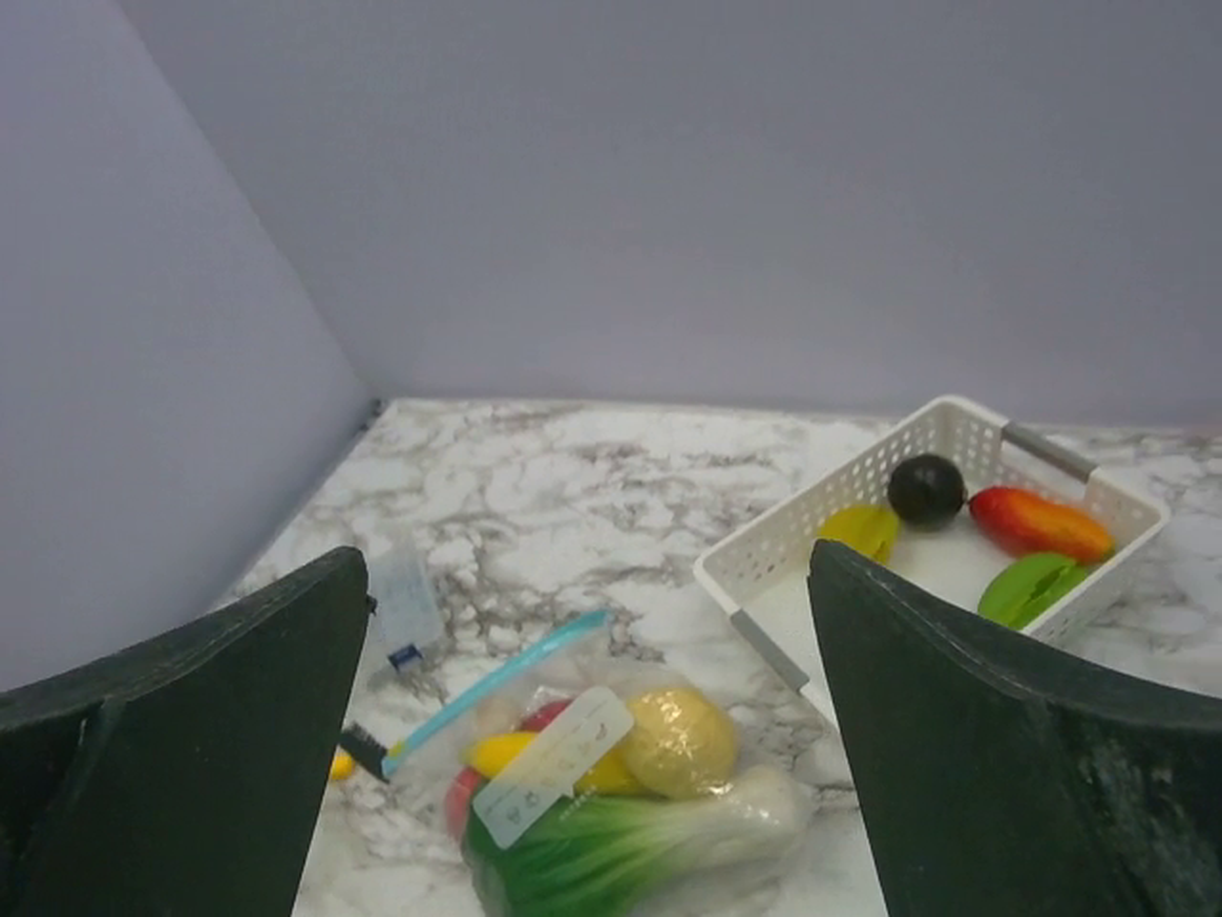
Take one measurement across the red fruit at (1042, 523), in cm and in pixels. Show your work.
Actual size ≈ 4.3 cm
Edges: (1033, 551), (1050, 501)
Size in pixels = sqrt((1050 - 1033)^2 + (551 - 501)^2) = 53 px
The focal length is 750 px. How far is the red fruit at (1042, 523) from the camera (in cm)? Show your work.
Distance from the camera = focal length * actual size / size in pixels = 750 * 4.3 / 53 = 60.8 cm
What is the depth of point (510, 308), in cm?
90.0
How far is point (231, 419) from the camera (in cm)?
92.9
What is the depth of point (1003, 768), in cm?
7.5
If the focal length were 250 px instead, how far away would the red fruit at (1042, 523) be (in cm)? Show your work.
Distance from the camera = focal length * actual size / size in pixels = 250 * 4.3 / 53 = 20.3 cm
